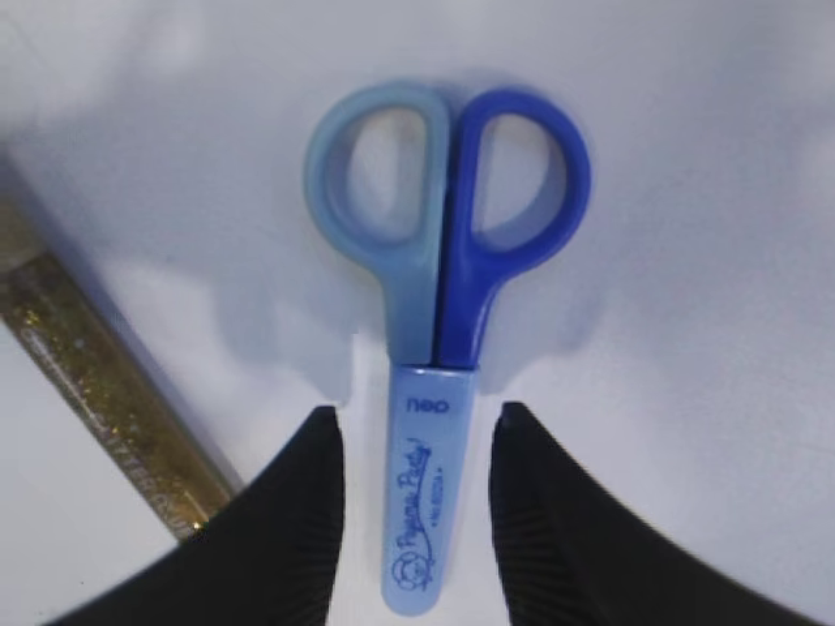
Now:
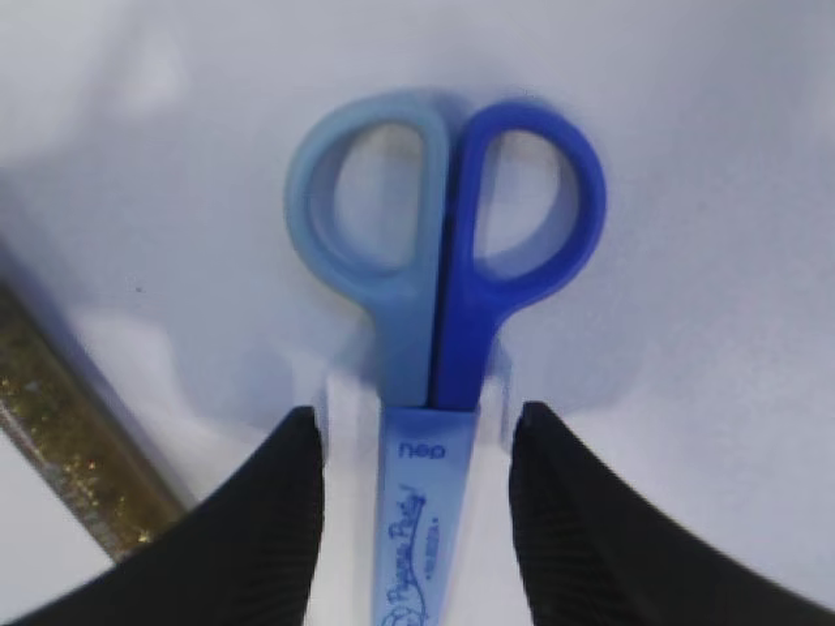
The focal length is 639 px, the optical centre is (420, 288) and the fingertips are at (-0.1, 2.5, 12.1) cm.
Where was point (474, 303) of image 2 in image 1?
[473, 271]
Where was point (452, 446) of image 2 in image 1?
[454, 401]
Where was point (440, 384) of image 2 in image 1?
[443, 344]
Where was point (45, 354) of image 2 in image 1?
[90, 316]
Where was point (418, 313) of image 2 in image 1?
[422, 281]
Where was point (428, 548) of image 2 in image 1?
[433, 496]
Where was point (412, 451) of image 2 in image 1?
[418, 406]
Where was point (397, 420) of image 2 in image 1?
[404, 378]
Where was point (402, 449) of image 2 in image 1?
[409, 404]
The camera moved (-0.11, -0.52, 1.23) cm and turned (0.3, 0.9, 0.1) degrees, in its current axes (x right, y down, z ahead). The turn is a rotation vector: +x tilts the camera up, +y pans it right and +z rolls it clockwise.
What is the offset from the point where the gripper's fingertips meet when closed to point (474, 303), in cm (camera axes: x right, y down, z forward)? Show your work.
In image 1: (473, 271)
Lens distortion: small
Corrected for the turn = (473, 271) rotated by (-0.3, -0.9, -0.1) degrees = (463, 274)
Disparity in y = 274 - 303 = -29 px
Pixels from centre = 274 - 288 = -14 px
Depth = (focal length * move down - pixels from centre * move ahead) / disparity = (639 * (-0.52) - (-14) * 1.23) / (-29) = (-332.28 - (-17.22)) / (-29) = -315.06 / (-29) = 10.9 cm
Right of the camera = (x - centre x) * depth / focal length = (474 - 420) * 10.9 / 639 = 0.9 cm
Down from the camera = (y - centre y) * depth / focal length = (303 - 288) * 10.9 / 639 = 0.3 cm
Offset = (right, down, depth) - fingertips = (0.9, 0.3, 10.9) - (-0.1, 2.5, 12.1) = (1.0, -2.2, -1.2) cm
Between the fingers? no
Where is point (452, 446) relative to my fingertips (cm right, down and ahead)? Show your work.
In image 1: (454, 401)
Lens distortion: small
Corrected for the turn = (454, 401) rotated by (-0.3, -0.9, -0.1) degrees = (444, 404)
Disparity in y = 404 - 446 = -42 px
Pixels from centre = 404 - 288 = 116 px
Depth = (focal length * move down - pixels from centre * move ahead) / disparity = (639 * (-0.52) - 116 * 1.23) / (-42) = (-332.28 - 142.68) / (-42) = -474.96 / (-42) = 11.3 cm
Right of the camera = (x - centre x) * depth / focal length = (452 - 420) * 11.3 / 639 = 0.6 cm
Down from the camera = (y - centre y) * depth / focal length = (446 - 288) * 11.3 / 639 = 2.8 cm
Offset = (right, down, depth) - fingertips = (0.6, 2.8, 11.3) - (-0.1, 2.5, 12.1) = (0.7, 0.3, -0.8) cm
Between the fingers? yes
